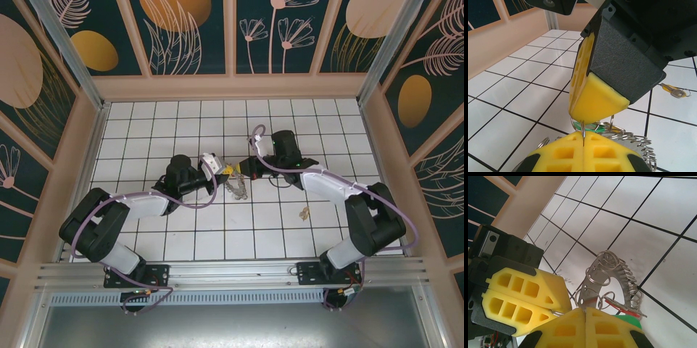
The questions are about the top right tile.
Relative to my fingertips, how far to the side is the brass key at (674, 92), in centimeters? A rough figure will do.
21 cm to the right, roughly.

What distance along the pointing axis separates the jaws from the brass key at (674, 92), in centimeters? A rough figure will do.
21 cm or so.

